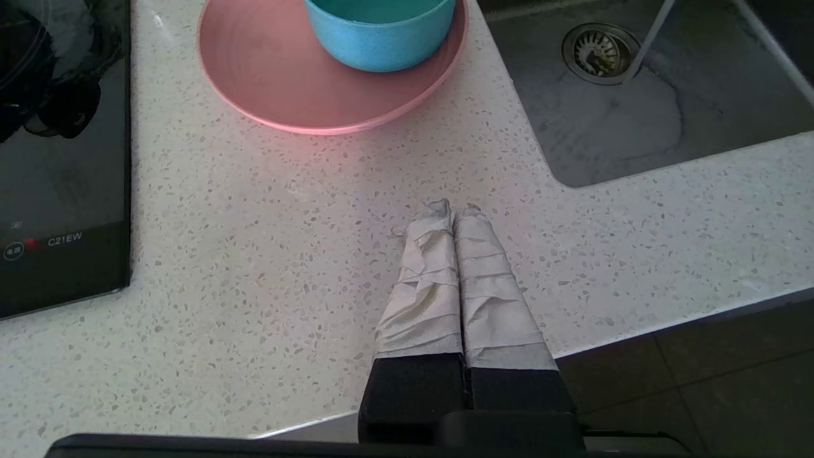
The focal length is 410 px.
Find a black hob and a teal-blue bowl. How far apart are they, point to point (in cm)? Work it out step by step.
Black hob: at (58, 166), depth: about 29.4 cm
Teal-blue bowl: at (380, 28), depth: about 26.1 cm
Difference in the image plane: about 25.1 cm
Depth difference = 29.4 - 26.1 = 3.3 cm
Straight-line distance = sqrt(difference in the image plane^2 + depth difference^2) = sqrt(25.1^2 + 3.3^2) = 25.3 cm
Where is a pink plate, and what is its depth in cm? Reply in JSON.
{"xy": [287, 83], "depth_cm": 31.1}
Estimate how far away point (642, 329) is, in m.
0.247
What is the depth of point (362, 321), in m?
0.258
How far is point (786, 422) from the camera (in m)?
1.078
